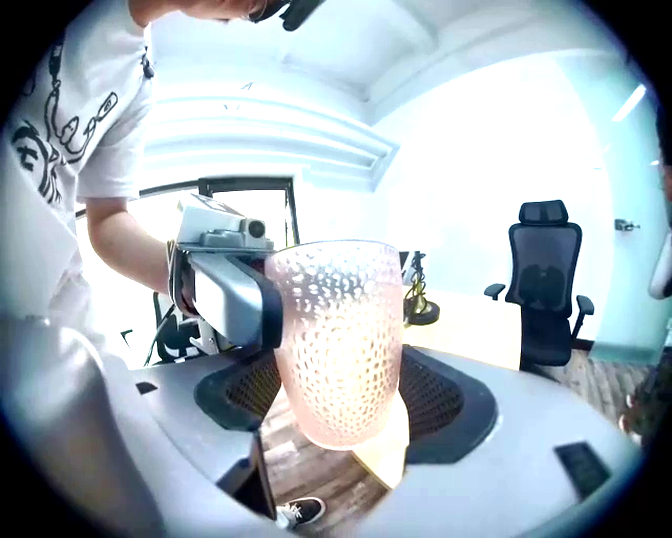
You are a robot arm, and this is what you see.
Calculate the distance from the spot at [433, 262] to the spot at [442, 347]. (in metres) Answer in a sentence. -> The 3D distance between the spot at [433, 262] and the spot at [442, 347] comes to 1.417 m.
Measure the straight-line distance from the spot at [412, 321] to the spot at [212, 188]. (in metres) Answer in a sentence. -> Taking depth into account, the spot at [412, 321] and the spot at [212, 188] are 1.843 m apart.
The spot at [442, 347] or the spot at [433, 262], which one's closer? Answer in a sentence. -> Of the two, the spot at [433, 262] and the spot at [442, 347], the one nearest the camera is the spot at [442, 347].
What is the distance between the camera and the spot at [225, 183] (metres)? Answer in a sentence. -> Seen from the camera, the spot at [225, 183] lies at a depth of 1.249 m.
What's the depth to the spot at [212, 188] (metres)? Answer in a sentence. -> The range from the camera to the spot at [212, 188] is 1.187 m.
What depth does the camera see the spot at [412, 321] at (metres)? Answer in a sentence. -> The spot at [412, 321] lies at roughly 0.404 m from the camera.
